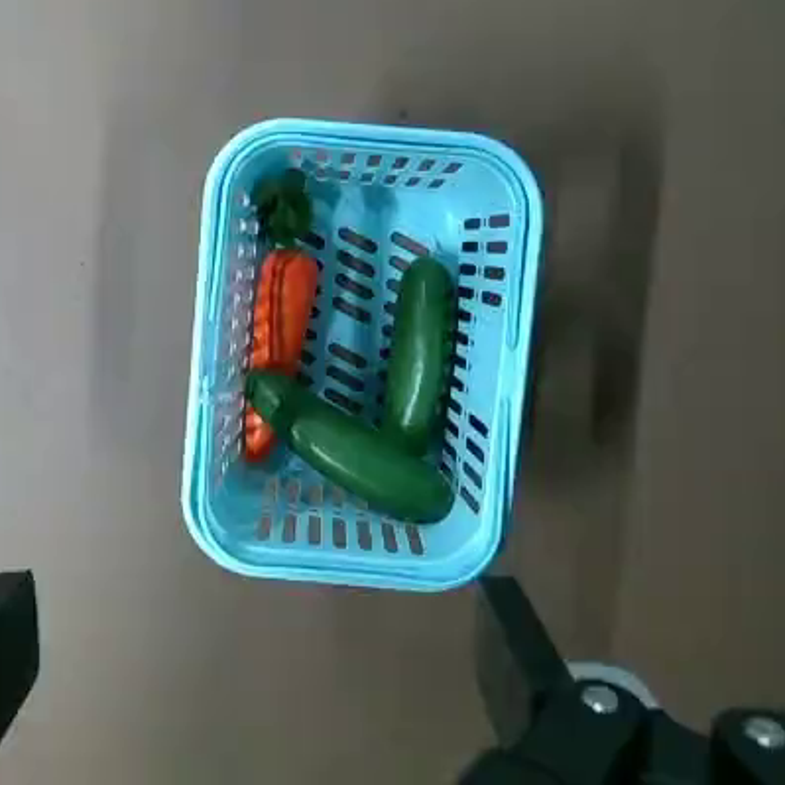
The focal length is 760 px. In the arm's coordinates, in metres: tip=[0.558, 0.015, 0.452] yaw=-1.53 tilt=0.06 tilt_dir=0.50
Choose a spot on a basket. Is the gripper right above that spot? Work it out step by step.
Basket: pixel (366, 138)
Spot straight below the gripper: (309, 347)
Offset right in the image ≈ 0.039 m
Offset up in the image ≈ 0.139 m
Image right, in the arm's axes = (cos(yaw), sin(yaw)) = (cos(-1.53), sin(-1.53)) = (0.041, -0.999)
Image up, in the arm's axes = (-sin(yaw), cos(yaw)) = (0.999, 0.041)
Move = offset right × image right + offset up × image up = 0.039 × (0.041, -0.999) + 0.139 × (0.999, 0.041) = (0.140, -0.033) m
New position = tip + move = (0.558, 0.015) + (0.140, -0.033) = (0.698, -0.018) m
Distance to move = √(0.140² + (-0.033)²) = 0.144 m
Lined up (within 0.02 m)? 0.144 ≥ 0.02, so no
